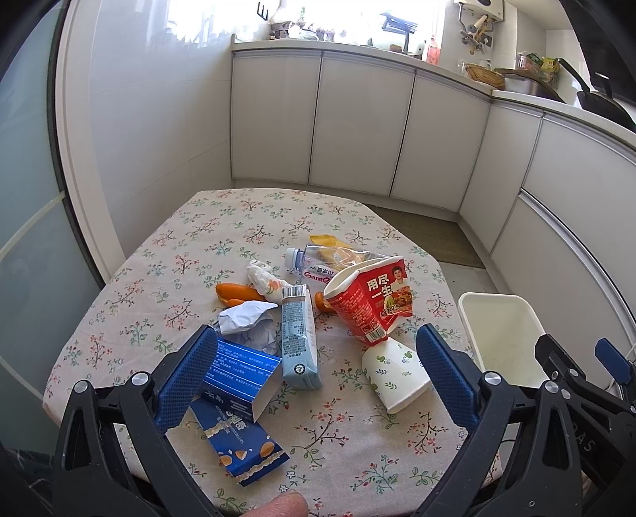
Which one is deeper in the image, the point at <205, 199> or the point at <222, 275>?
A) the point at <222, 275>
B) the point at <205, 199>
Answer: B)
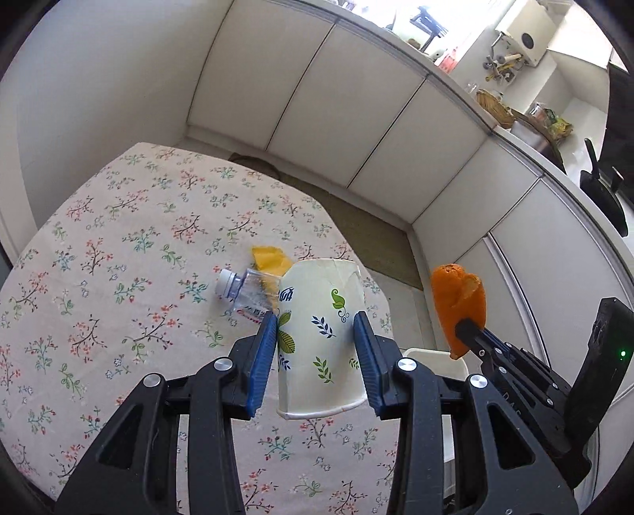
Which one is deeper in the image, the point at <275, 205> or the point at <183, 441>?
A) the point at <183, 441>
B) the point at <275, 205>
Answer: B)
